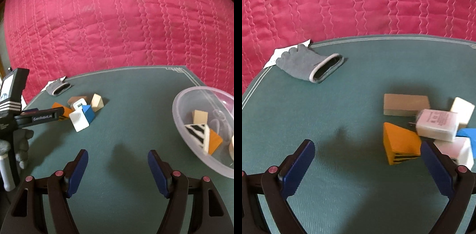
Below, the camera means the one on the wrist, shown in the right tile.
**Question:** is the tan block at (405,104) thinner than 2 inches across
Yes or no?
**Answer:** yes

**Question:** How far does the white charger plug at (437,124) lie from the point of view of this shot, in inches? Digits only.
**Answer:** 5.0

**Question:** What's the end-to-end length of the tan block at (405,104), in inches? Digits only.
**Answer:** 2.4

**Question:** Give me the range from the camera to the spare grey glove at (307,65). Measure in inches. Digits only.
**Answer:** 9.9

